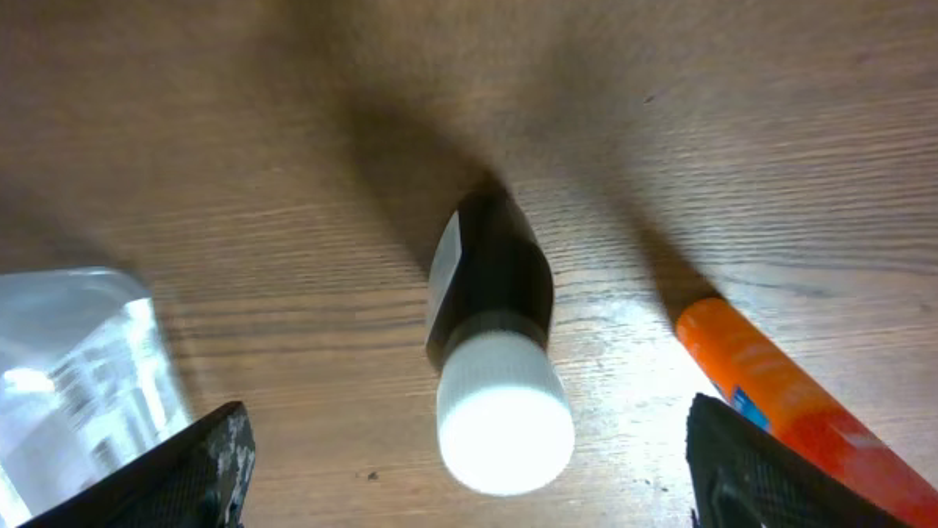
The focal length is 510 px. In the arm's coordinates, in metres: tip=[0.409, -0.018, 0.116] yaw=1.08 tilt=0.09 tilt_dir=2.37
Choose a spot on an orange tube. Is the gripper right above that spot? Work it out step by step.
Orange tube: pixel (766, 387)
Going straight down, the gripper lands at: (448, 377)
Gap right in the image: about 0.109 m
Gap up in the image: about -0.038 m
Image right, in the arm's axes = (cos(yaw), sin(yaw)) = (cos(1.08), sin(1.08)) = (0.471, 0.882)
Image up, in the arm's axes = (-sin(yaw), cos(yaw)) = (-0.882, 0.471)
Move = gap right * image right + gap up * image up = 0.109 * (0.471, 0.882) + (-0.038) * (-0.882, 0.471) = (0.085, 0.078) m
New position = tip + move = (0.409, -0.018) + (0.085, 0.078) = (0.494, 0.060) m
Distance to move = sqrt(0.085^2 + 0.078^2) = 0.115 m
Lined up (within 0.02 m)? 0.115 >= 0.02, so no
